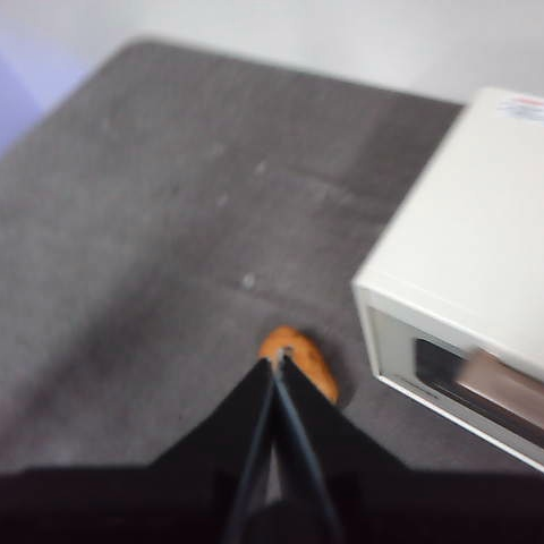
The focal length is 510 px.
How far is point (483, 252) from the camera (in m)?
0.32
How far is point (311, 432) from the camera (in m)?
0.09
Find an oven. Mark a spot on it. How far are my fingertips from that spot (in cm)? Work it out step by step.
Where the fingertips would meet: at (278, 368), depth ≈ 13.4 cm
Oven: at (508, 249), depth ≈ 32.1 cm
Ahead = object depth − fingertip depth = 32.1 − 13.4 = 18.7 cm
Right of the fingertips ≈ 14.3 cm
Down from the fingertips ≈ -3.9 cm
Total distance = √(ahead² + right² + down²) = √(18.7² + 14.3² + (-3.9)²) = 23.9 cm
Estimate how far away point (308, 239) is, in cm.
60.9
